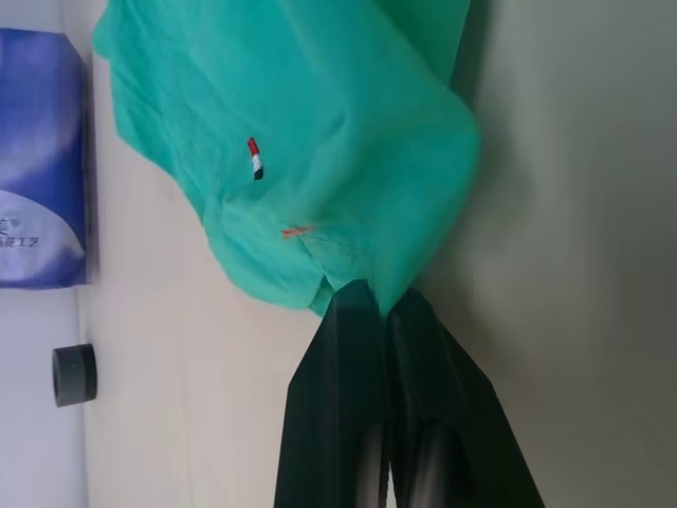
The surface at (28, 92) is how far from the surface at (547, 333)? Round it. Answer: 0.47 m.
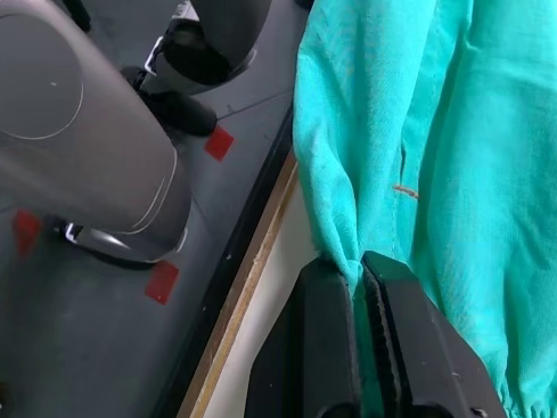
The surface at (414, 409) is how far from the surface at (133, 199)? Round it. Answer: 0.29 m.
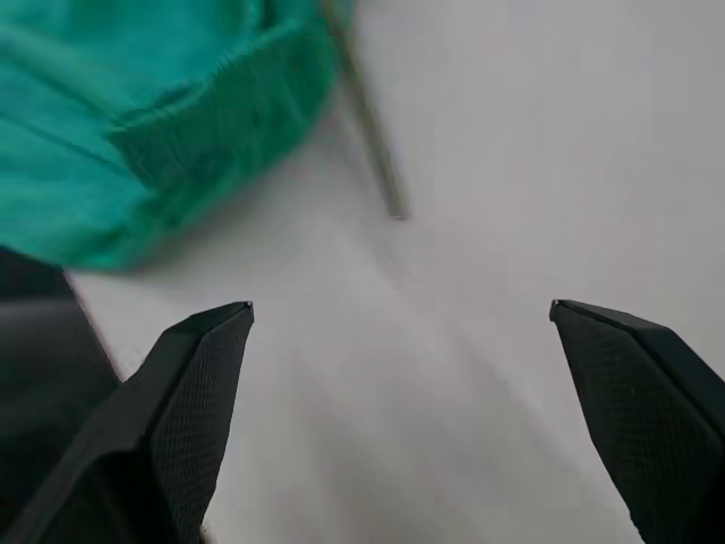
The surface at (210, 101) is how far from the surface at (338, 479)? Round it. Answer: 0.14 m.
